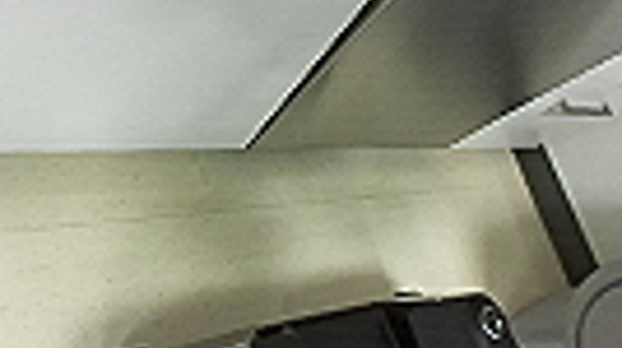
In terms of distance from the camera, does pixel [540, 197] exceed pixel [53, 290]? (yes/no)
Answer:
yes
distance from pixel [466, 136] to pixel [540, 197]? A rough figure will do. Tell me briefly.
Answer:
The Euclidean distance from pixel [466, 136] to pixel [540, 197] measures 53 cm.
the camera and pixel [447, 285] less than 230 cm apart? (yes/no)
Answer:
yes
